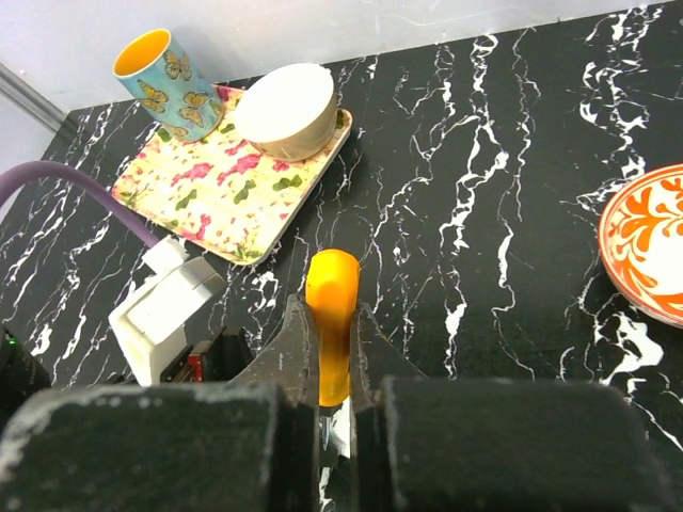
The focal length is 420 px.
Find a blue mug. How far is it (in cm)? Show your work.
Pixel: (160, 69)
Opposite edges: (145, 108), (196, 67)
Size in pixels = sqrt((196 - 145)**2 + (108 - 67)**2) = 65 px
Physical size ~ 8.0 cm
Distance from the camera = focal length * physical size / size in pixels = 420 * 8.0 / 65 = 51.7 cm
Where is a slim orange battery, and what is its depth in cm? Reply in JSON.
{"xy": [332, 283], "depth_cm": 11.9}
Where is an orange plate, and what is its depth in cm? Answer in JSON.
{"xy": [646, 240], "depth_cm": 29.6}
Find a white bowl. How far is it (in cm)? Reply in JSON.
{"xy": [283, 107], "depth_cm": 44.3}
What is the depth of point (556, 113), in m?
0.39
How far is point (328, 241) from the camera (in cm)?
41.9
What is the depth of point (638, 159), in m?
0.35
